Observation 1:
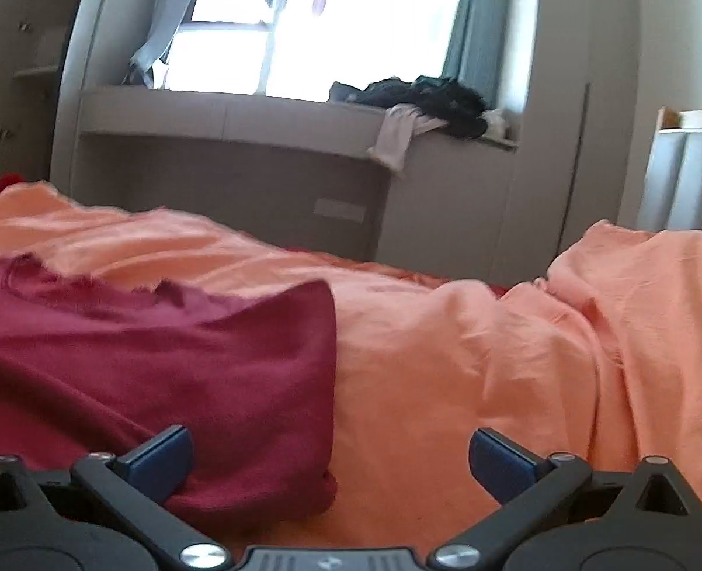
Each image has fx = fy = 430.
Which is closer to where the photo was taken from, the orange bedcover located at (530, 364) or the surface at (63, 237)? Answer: orange bedcover located at (530, 364)
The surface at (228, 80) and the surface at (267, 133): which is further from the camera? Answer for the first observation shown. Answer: surface at (228, 80)
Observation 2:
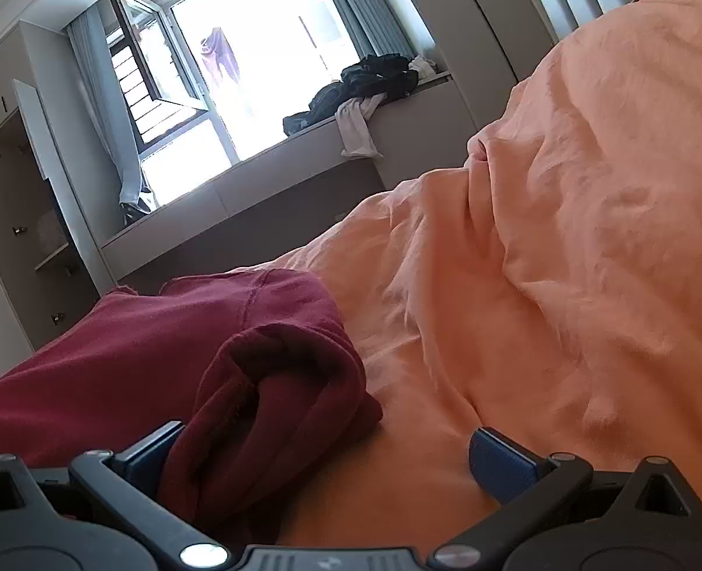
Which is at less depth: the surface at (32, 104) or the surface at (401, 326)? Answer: surface at (401, 326)
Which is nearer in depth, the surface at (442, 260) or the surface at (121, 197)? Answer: surface at (442, 260)
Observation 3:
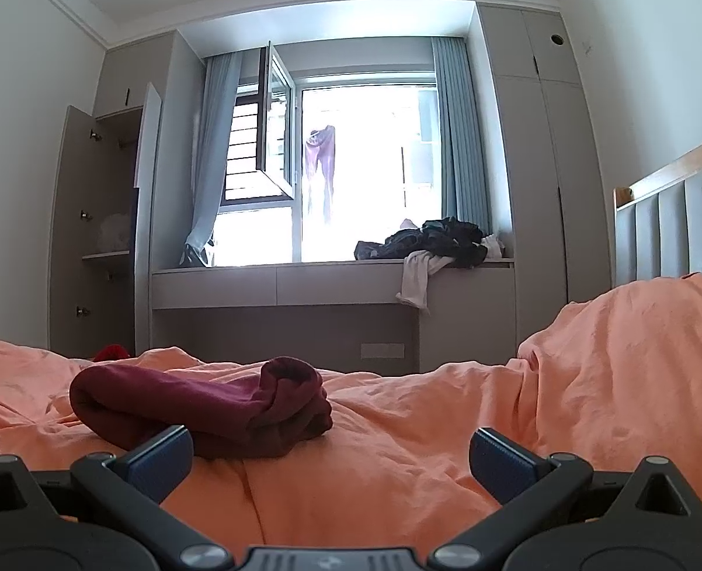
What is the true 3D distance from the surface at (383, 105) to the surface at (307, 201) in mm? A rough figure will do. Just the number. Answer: 956
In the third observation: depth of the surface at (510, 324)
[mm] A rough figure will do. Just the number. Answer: 1985
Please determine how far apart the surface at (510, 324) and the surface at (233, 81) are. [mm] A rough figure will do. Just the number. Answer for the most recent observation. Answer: 2355
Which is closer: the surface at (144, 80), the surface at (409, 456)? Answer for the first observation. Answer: surface at (409, 456)
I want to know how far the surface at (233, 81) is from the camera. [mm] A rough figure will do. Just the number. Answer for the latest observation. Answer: 2689
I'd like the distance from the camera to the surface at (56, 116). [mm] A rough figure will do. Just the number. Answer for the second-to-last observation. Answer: 1854
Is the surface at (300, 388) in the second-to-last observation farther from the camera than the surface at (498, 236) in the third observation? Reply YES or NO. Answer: NO.
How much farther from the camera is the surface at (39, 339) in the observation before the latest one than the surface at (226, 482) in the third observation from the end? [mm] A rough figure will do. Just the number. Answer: 1733
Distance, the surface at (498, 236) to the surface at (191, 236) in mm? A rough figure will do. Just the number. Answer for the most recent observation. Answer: 1724
